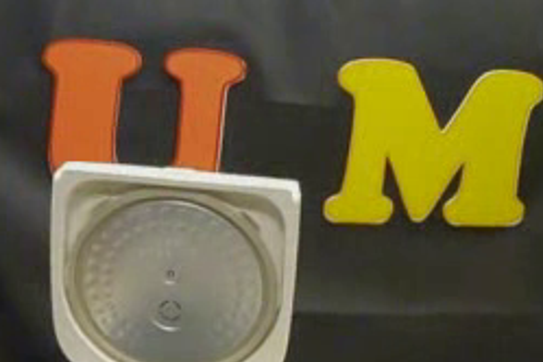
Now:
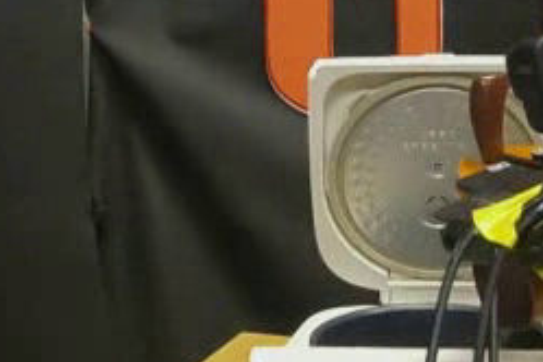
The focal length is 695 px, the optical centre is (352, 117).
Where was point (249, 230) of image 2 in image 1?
[18, 311]
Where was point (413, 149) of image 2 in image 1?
[148, 255]
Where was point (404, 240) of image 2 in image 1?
[137, 339]
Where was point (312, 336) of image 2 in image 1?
out of view
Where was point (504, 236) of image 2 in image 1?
moved
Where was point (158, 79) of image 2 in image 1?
out of view
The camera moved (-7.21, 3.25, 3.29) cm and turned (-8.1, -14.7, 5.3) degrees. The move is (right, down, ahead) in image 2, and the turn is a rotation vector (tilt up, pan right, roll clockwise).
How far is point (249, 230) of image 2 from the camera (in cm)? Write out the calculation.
Same point in image 1: (18, 311)
Lens distortion: too large to triangulate
Depth ≈ 104.7 cm
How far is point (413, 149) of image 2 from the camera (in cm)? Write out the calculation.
Same point in image 1: (148, 255)
Lens distortion: too large to triangulate
Depth ≈ 60.6 cm
